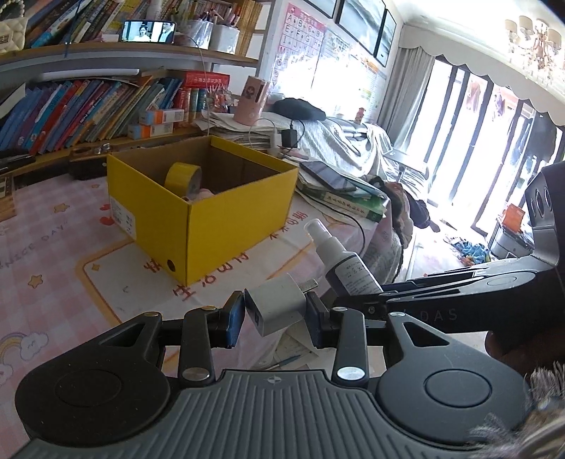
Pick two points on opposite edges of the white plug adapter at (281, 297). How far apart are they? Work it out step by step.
Real size ≈ 2.8 cm
Edge pixels: (273, 277), (293, 323)
Size in the image = √((293 − 273)² + (323 − 277)²) = 50 px
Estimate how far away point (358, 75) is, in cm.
219.8
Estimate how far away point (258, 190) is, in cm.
35.5
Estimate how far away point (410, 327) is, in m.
0.083
